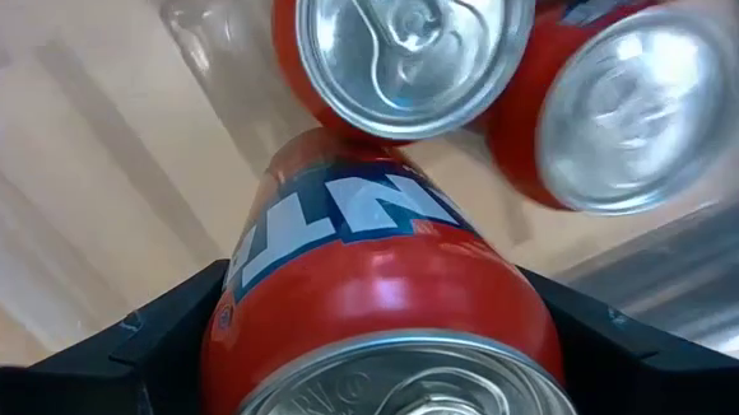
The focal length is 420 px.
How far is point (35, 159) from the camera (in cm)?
22.1
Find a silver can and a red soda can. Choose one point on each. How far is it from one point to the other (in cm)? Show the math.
Silver can: at (428, 386), depth ≈ 6.5 cm
Red soda can: at (380, 339), depth ≈ 6.0 cm
Offset across the image ≈ 1.2 cm
Depth offset = 6.5 - 6.0 = 0.5 cm
Total distance = √(offset across the image² + depth offset²) = √(1.2² + 0.5²) = 1.3 cm
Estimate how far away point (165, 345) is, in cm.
7.2
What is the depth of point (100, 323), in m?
0.265
